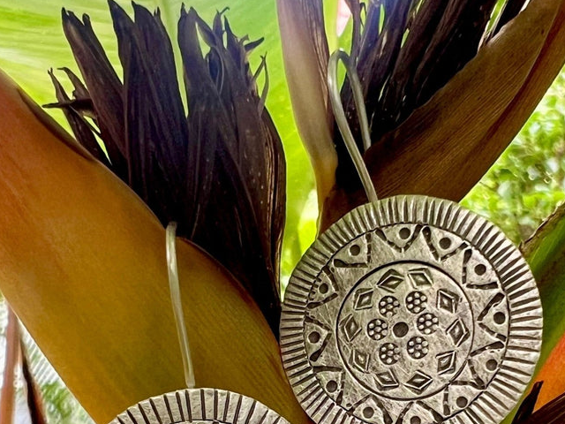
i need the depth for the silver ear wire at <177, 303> 16.0 centimetres.
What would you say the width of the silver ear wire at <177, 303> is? 0.1 centimetres.
